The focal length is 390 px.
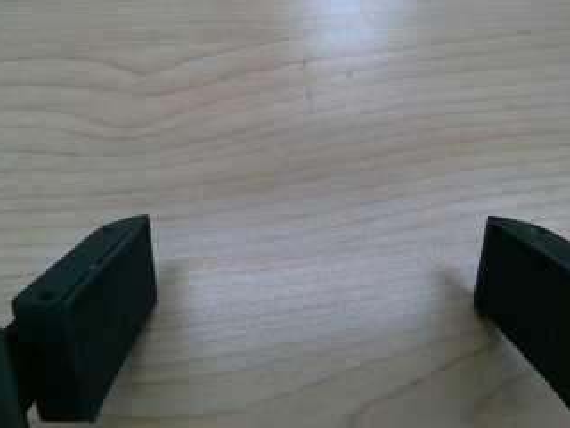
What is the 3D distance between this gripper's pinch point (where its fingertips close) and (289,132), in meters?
0.038

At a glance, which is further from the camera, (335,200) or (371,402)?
(335,200)

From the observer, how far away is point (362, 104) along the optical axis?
134 mm

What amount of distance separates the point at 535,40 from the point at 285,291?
13.8 cm

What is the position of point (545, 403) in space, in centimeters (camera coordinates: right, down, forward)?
(6.2, 4.5, 9.2)

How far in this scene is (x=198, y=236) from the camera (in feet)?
0.363

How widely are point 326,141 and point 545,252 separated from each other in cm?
7.2

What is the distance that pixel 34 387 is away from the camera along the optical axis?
0.061 metres

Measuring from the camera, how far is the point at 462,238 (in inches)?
4.39

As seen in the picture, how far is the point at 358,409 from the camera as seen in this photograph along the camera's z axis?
91 millimetres

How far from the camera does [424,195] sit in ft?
0.387

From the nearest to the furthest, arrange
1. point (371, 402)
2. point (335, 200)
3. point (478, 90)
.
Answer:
point (371, 402)
point (335, 200)
point (478, 90)

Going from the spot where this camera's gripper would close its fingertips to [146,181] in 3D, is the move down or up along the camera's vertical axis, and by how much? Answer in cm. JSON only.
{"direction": "up", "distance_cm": 1.8}

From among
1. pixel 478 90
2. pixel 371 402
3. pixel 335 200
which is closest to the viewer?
pixel 371 402

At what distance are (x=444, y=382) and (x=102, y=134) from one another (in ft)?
0.407

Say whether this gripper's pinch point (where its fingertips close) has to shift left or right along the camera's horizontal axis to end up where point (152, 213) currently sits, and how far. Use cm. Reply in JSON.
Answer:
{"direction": "left", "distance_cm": 4.8}

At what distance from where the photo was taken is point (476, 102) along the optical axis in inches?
5.29

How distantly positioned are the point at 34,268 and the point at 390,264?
0.324 feet

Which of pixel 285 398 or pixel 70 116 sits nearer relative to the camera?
pixel 285 398

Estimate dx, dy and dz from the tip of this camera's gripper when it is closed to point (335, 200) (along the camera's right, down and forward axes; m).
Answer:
(0.007, -0.012, 0.003)

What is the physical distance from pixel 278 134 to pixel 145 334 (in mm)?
72

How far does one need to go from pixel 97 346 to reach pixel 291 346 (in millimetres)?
48

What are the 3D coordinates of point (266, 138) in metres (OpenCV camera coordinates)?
(-0.006, -0.025, 0.127)

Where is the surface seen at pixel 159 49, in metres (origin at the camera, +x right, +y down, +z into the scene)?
(-0.047, -0.062, 0.145)

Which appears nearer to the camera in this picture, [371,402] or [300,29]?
[371,402]

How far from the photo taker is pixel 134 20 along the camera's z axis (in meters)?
0.152

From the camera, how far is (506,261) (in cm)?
8.1
